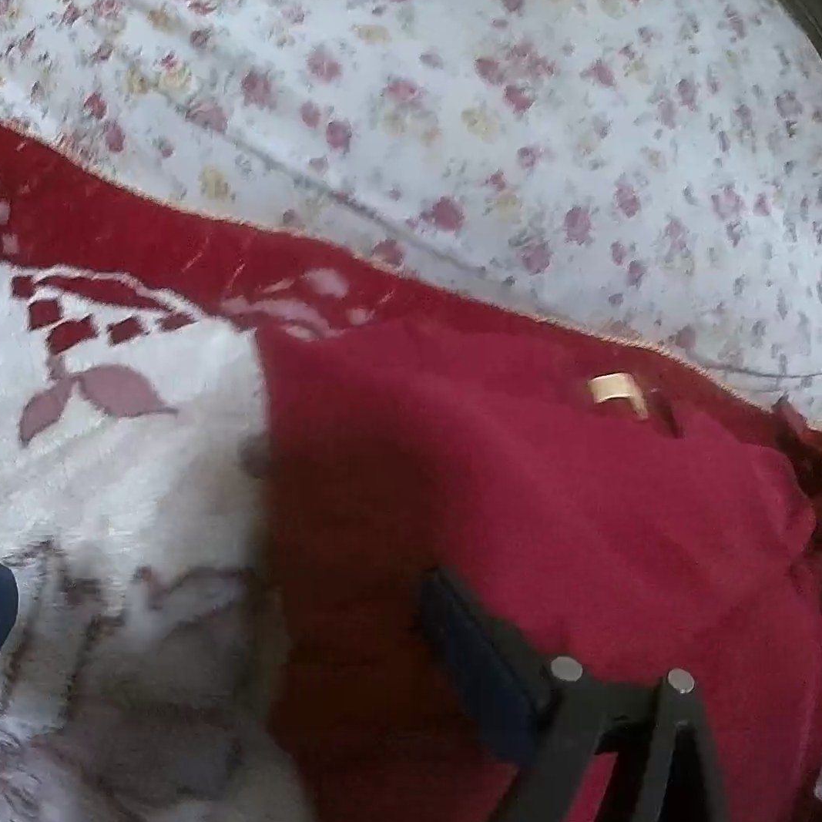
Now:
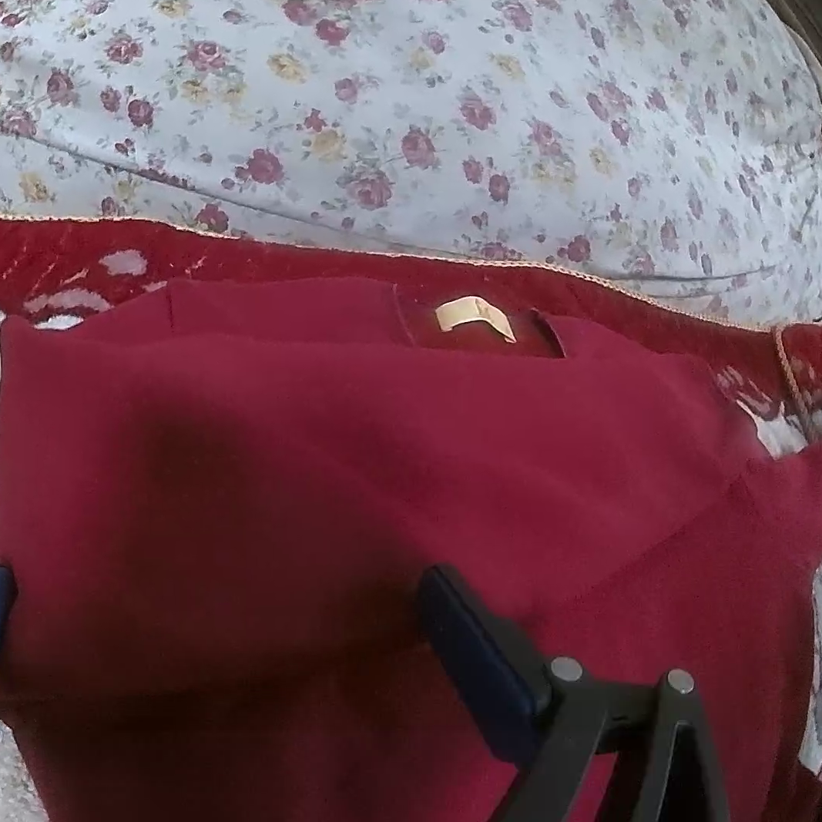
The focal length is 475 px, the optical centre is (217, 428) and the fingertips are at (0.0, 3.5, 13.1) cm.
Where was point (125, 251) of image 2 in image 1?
[323, 270]
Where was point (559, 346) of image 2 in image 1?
[678, 428]
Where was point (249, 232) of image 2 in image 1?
[420, 273]
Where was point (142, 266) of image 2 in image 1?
[344, 290]
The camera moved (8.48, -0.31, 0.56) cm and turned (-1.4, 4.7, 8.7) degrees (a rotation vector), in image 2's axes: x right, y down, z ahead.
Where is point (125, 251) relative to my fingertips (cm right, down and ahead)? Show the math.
In image 1: (323, 270)
Lens distortion: too large to triangulate
Depth ≈ 27.7 cm
Right of the camera ≈ -5.8 cm
Down from the camera ≈ -11.0 cm
Offset = (right, down, depth) − fingertips = (-5.8, -11.0, 27.7) − (0.0, 3.5, 13.1) = (-5.8, -14.5, 14.6) cm
Between the fingers? no
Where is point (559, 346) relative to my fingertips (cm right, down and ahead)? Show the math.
In image 1: (678, 428)
Lens distortion: too large to triangulate
Depth ≈ 21.1 cm
Right of the camera ≈ 19.1 cm
Down from the camera ≈ -4.6 cm
Offset = (right, down, depth) − fingertips = (19.1, -4.6, 21.1) − (0.0, 3.5, 13.1) = (19.1, -8.1, 8.0) cm
Between the fingers? no
